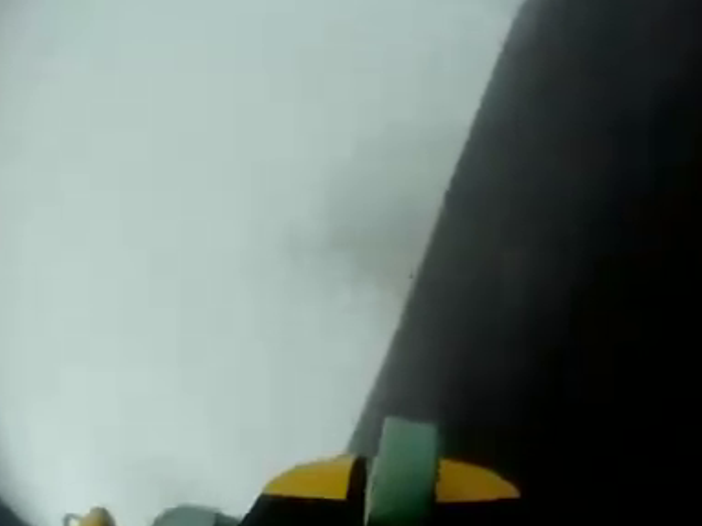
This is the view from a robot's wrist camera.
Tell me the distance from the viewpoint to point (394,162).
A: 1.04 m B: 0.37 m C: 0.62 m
C
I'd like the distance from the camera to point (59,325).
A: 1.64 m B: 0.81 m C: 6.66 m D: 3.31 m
B
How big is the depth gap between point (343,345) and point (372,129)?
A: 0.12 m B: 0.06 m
A
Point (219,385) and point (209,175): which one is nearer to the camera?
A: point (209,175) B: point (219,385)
A
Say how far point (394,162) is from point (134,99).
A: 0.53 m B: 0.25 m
A
